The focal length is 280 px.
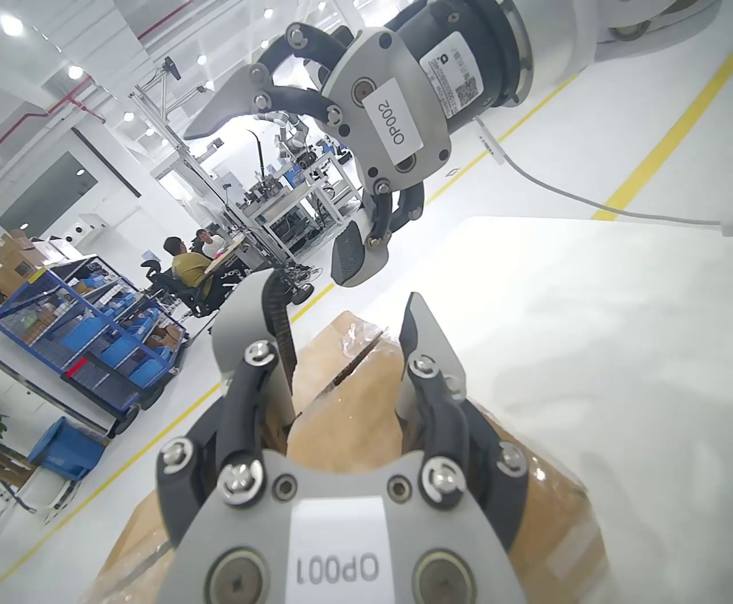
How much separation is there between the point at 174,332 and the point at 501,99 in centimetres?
449.0

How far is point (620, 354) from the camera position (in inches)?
9.96

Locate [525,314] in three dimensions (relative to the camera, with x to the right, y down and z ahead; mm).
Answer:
(233, 22, 353)

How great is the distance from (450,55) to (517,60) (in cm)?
3.3

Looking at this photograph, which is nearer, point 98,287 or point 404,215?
point 404,215

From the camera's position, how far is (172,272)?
10.195ft

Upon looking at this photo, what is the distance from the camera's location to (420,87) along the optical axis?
125 millimetres

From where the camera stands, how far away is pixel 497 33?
116 millimetres

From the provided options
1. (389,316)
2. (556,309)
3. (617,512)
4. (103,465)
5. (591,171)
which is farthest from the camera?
(103,465)

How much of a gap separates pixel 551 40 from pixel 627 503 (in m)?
0.30

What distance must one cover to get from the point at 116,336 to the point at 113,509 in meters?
1.76

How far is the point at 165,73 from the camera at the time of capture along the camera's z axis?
2.64m

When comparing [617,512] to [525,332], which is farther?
[525,332]

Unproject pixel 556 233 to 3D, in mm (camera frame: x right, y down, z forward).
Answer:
(329, -101, 418)

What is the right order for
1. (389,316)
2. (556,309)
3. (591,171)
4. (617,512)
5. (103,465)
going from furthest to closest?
(103,465), (591,171), (389,316), (556,309), (617,512)

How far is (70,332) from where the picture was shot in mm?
2626

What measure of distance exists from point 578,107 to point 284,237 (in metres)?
3.43

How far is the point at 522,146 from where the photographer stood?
2212mm

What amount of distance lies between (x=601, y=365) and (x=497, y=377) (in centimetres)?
9.9

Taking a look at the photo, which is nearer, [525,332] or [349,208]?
[525,332]

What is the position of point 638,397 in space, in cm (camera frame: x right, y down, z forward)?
(25.5, 8.8, 22.1)

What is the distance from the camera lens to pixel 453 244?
57.1cm

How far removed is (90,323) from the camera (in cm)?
268.6
